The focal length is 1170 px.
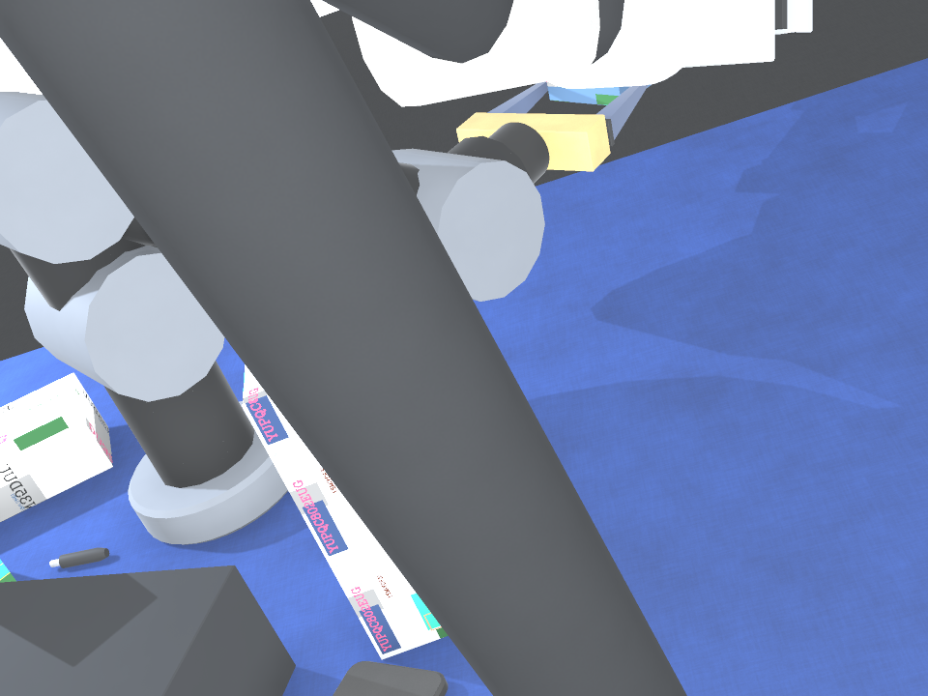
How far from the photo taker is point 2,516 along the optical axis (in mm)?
1006

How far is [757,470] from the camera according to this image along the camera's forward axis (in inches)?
29.06

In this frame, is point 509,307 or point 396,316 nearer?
point 396,316

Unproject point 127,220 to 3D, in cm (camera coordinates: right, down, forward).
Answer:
(-22.3, -8.4, 77.5)

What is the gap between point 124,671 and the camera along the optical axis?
2.109 feet

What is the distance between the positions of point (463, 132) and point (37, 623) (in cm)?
53.6

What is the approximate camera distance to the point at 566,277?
1022 millimetres

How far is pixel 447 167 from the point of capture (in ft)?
2.824

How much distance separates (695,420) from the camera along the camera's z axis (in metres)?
0.799

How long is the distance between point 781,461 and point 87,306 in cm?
46.0

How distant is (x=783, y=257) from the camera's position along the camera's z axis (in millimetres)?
930

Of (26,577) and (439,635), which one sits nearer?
(439,635)

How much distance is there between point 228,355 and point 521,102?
1.198 feet

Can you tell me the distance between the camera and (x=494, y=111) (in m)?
1.057

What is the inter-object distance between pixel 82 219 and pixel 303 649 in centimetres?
31.0

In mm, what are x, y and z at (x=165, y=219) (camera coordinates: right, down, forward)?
(-59, -25, 233)

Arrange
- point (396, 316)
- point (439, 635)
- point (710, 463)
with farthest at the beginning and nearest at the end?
point (710, 463) > point (439, 635) > point (396, 316)

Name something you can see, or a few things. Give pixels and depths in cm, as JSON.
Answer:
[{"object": "plug", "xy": [80, 558], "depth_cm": 90.4}]
